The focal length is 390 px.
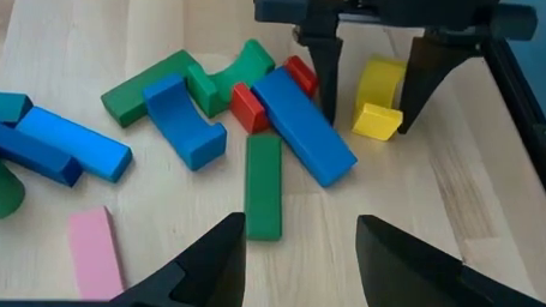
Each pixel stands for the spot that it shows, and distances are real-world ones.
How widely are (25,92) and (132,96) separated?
0.08 m

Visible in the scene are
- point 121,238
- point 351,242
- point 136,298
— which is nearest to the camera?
point 136,298

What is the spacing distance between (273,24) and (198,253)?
1.020 ft

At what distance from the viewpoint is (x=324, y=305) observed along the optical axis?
246 millimetres

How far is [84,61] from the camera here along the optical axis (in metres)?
0.30

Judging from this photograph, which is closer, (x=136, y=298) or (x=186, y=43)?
(x=136, y=298)

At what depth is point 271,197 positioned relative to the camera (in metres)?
0.26

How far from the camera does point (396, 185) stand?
29.8cm

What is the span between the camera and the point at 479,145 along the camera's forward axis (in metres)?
0.33

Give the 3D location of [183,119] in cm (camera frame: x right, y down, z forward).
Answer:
(-6.5, -2.5, 27.9)

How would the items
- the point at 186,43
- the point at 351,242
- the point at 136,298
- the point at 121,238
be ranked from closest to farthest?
the point at 136,298 < the point at 121,238 < the point at 351,242 < the point at 186,43

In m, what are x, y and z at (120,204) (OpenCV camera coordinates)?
(-0.102, 0.034, 0.255)

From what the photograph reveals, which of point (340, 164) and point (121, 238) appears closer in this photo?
point (121, 238)

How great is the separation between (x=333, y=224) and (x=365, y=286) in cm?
17.9

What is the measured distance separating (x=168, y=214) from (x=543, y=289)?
0.27 meters

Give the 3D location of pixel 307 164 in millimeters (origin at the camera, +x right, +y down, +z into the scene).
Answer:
(25, 8, 281)

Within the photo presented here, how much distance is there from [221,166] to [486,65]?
27.5 centimetres

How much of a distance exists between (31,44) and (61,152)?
0.401ft

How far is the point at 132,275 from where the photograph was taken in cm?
23.5

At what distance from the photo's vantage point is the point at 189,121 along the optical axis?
279 millimetres

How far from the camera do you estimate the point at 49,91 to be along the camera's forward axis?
0.29 m

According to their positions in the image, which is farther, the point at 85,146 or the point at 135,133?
the point at 135,133

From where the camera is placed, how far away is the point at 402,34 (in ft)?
1.24
